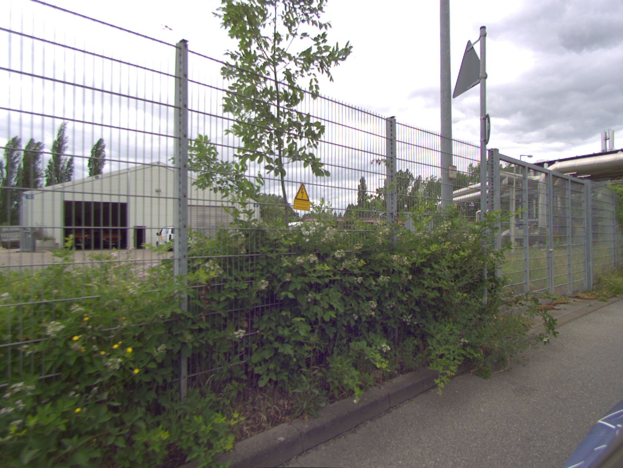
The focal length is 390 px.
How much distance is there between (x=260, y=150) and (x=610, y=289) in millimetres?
10032

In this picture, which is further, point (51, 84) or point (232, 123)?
point (232, 123)

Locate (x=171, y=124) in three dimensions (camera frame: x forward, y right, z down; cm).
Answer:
(256, -94, -71)

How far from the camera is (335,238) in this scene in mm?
3739

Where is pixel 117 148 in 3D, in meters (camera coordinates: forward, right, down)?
(2.31, -1.18, -0.50)

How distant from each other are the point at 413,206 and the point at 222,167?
7.84 ft

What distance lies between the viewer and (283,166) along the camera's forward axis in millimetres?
3496

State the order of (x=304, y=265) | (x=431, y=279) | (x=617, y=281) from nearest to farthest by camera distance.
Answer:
1. (x=304, y=265)
2. (x=431, y=279)
3. (x=617, y=281)

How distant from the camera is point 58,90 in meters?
2.12

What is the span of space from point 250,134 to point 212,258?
1.12 m

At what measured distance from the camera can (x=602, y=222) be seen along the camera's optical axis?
10.0 metres

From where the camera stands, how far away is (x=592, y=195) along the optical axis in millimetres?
9481

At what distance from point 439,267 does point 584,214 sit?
6680 millimetres

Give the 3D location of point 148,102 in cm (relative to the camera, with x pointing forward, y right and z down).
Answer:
(247, -106, -82)

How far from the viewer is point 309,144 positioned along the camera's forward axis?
3.63 meters

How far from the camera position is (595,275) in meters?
9.50

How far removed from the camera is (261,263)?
10.4 feet

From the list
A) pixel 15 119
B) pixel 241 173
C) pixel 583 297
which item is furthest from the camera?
pixel 583 297

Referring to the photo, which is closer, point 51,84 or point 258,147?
point 51,84

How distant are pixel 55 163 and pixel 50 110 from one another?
11.3 inches

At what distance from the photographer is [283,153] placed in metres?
3.51

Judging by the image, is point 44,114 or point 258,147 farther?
point 258,147

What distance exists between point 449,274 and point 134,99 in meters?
3.43
